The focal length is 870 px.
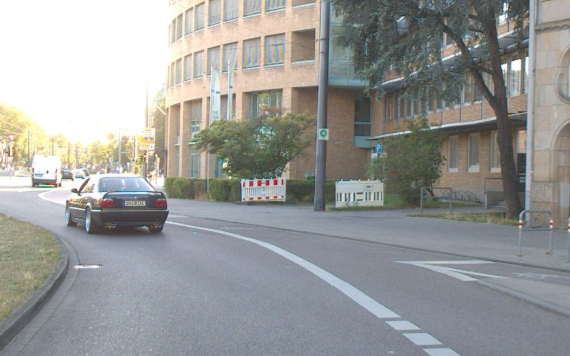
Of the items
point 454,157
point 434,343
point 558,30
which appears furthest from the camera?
point 454,157

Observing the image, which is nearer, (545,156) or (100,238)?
(100,238)

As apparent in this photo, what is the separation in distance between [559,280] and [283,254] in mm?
5504

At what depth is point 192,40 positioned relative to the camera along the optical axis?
69496 millimetres

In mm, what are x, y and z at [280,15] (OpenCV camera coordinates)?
(-301, -10310, 58486)

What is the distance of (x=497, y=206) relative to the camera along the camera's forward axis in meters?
33.2

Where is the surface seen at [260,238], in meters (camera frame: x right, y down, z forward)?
(-0.54, 1.31, 19.83)

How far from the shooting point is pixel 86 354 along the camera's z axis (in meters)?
7.36

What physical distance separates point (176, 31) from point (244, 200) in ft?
123

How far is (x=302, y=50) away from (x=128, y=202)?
127 feet

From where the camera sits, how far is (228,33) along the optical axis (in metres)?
63.7

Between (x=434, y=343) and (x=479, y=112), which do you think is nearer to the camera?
(x=434, y=343)

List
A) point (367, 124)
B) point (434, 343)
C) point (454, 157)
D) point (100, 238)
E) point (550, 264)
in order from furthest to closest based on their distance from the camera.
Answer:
point (367, 124) → point (454, 157) → point (100, 238) → point (550, 264) → point (434, 343)

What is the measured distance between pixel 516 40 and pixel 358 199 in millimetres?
8835

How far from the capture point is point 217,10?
2585 inches

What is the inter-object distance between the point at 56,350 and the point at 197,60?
62746mm

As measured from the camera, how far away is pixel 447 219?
89.5 feet

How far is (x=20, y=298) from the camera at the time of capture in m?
9.76

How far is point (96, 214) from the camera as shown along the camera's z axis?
2155 cm

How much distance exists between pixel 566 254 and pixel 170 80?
63.3 m

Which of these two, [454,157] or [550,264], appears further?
[454,157]

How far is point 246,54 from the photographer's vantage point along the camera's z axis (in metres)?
61.9

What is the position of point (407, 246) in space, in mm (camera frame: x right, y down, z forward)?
(2589, 1380, 18340)
